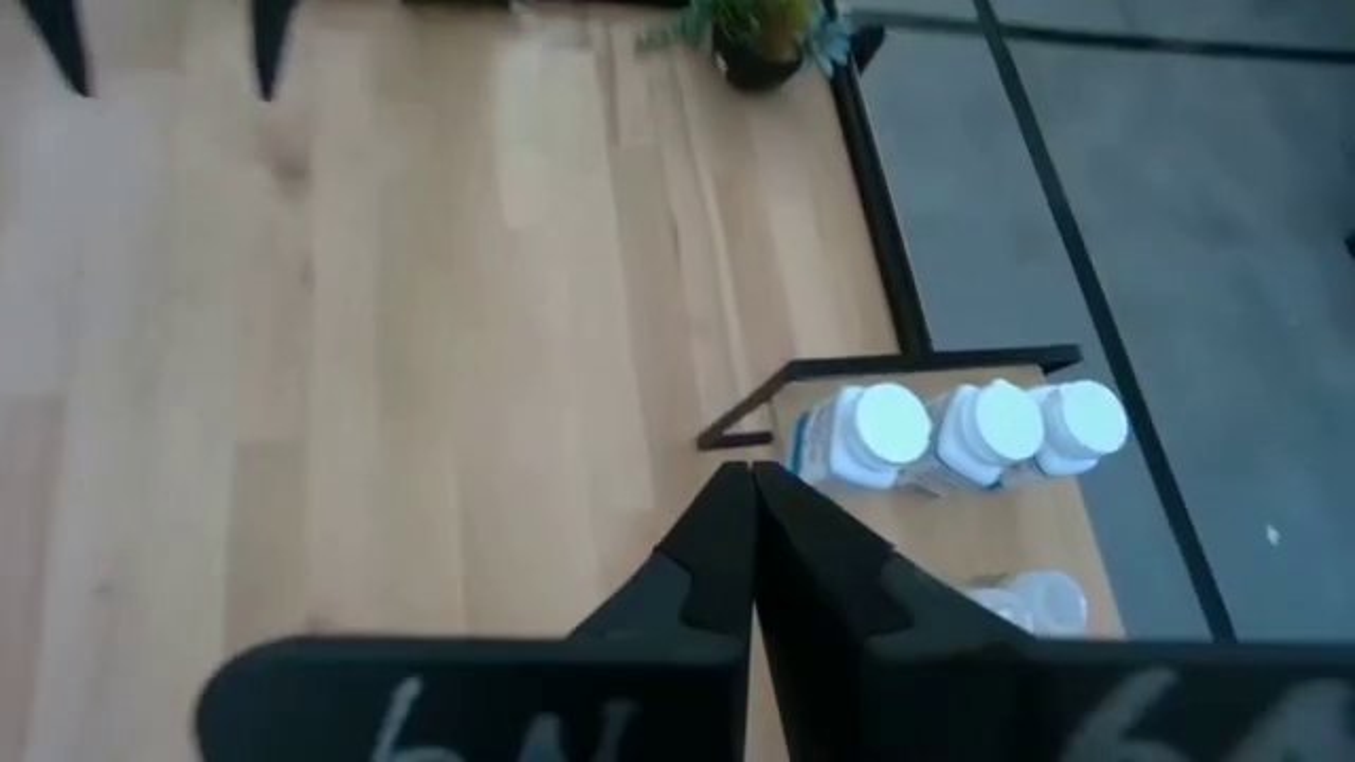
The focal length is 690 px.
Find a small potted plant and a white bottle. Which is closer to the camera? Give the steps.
Small potted plant: at (769, 34), depth: about 59.8 cm
White bottle: at (862, 432), depth: about 32.2 cm
Depths: 32.2 < 59.8
Answer: white bottle
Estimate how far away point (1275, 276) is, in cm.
209.0
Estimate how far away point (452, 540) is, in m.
0.469
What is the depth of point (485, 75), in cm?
59.6
